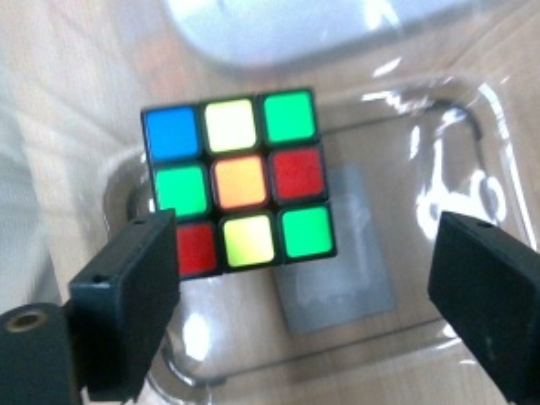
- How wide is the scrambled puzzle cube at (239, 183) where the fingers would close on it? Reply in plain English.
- 54mm or so.
